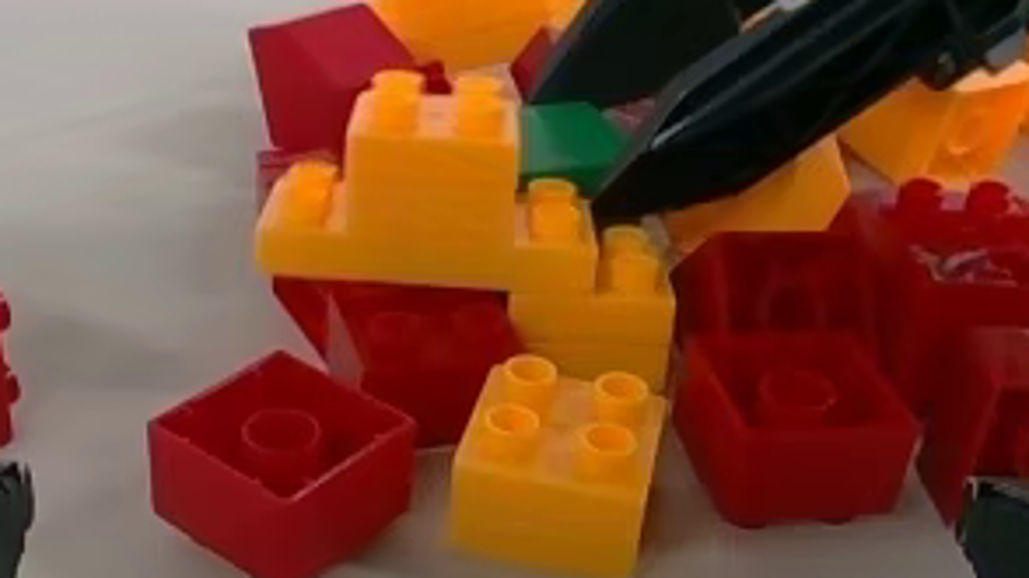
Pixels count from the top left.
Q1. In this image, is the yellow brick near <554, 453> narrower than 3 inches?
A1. Yes

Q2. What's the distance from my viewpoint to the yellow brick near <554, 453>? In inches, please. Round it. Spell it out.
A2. Nine inches

